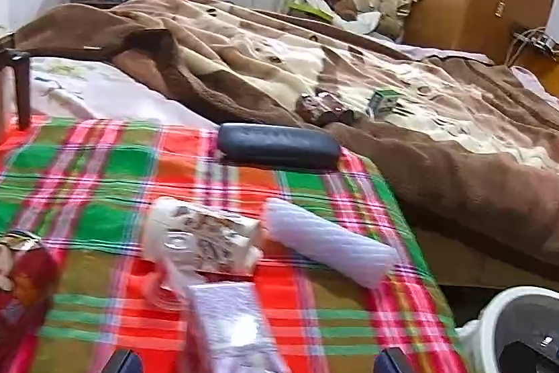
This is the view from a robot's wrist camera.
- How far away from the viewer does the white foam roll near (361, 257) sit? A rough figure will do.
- 12 inches
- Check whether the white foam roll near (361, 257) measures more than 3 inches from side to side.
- no
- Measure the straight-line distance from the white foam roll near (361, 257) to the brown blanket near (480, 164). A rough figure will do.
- 22 inches
